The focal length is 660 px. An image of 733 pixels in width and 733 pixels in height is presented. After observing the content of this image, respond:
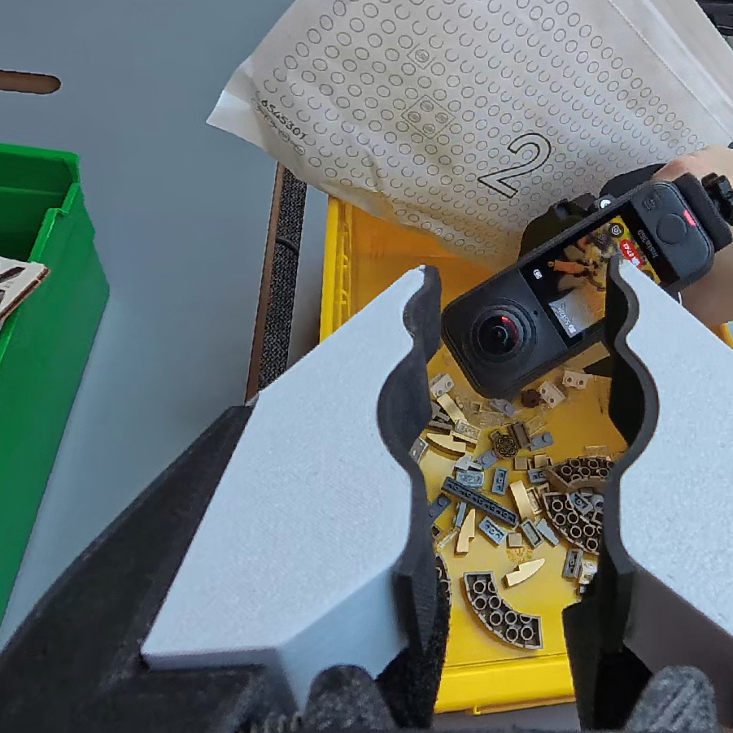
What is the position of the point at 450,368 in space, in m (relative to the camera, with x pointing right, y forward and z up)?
(0.057, 0.421, 0.000)

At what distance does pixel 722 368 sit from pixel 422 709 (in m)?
0.082

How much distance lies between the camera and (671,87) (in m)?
0.302

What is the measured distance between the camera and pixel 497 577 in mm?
361

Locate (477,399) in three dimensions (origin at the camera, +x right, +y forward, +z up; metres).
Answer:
(0.073, 0.410, -0.019)

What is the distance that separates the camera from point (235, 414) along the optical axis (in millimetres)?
101

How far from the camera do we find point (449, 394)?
16.18 inches

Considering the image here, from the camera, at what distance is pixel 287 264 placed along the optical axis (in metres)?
0.460

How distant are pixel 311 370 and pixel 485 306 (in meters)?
0.158

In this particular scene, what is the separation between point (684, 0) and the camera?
0.266 m

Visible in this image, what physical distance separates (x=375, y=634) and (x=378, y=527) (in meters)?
0.011

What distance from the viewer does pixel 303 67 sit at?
293mm

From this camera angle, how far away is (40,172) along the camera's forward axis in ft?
1.201

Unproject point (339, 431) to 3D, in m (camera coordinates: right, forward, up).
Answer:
(-0.002, 0.094, -0.008)

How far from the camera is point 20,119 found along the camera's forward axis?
507 mm
